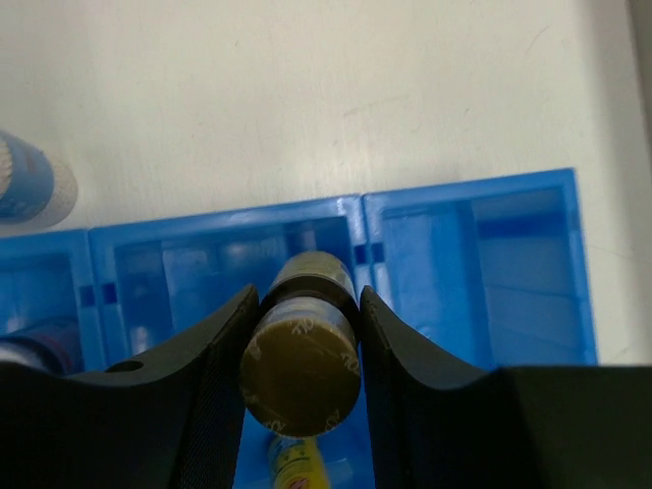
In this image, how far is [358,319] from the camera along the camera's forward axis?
0.130 m

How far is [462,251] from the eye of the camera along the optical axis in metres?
0.365

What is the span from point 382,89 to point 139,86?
0.669 feet

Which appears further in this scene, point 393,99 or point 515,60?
point 515,60

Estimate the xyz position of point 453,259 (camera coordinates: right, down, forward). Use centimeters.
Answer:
(11.6, 0.8, 36.4)

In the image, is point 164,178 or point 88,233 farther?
point 164,178

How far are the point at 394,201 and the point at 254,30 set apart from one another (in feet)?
0.683

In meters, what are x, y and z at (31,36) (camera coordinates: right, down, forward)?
(-0.226, -0.164, 0.302)

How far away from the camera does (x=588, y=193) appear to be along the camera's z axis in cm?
39.5

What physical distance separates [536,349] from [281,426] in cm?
28.2

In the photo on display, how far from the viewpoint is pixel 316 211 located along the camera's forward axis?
0.231 m

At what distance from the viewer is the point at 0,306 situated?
0.975 feet

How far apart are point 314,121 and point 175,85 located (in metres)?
0.116

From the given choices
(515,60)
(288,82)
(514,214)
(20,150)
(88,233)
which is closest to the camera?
(88,233)

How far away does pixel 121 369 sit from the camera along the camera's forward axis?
0.240 feet

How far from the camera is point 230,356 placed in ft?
0.324

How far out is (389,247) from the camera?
0.352 m
